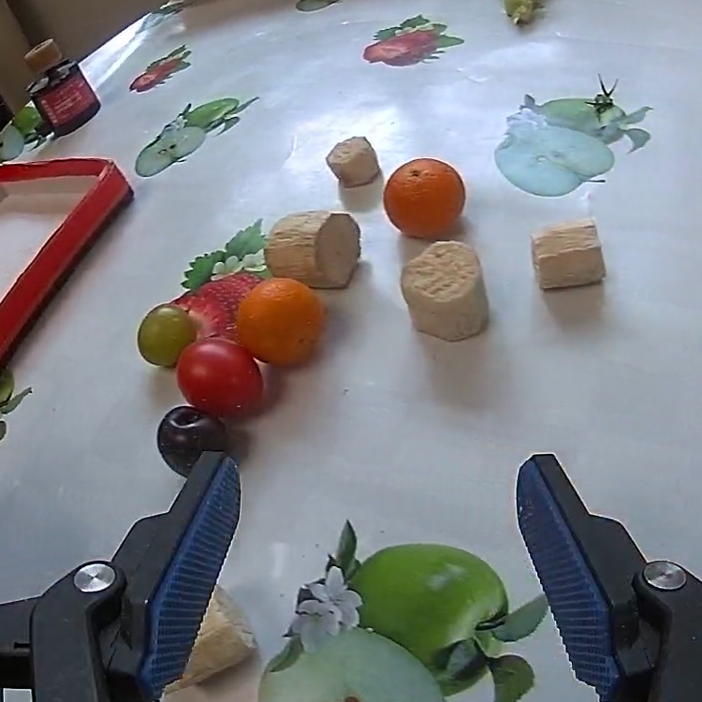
In a left-right mirrored copy of the photo, which side of the red-labelled jar is the beige cork-like block seen at (445, 298) on, right or left? Left
If the camera were focused on the red-labelled jar, would switching to the beige cork-like block seen at (445, 298) mean focusing farther away? No
Looking at this photo's reflection in a mirror, which side of the picture is the red-labelled jar on, left or right? Right
When painting this scene from back to front, would the red-labelled jar be painted after the beige cork-like block seen at (445, 298)? No
